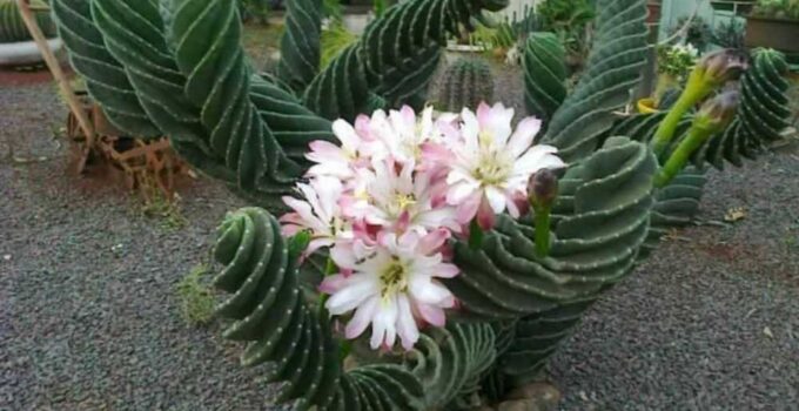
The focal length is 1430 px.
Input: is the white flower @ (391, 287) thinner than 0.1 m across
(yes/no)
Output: yes
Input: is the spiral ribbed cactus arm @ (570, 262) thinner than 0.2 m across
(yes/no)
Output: yes
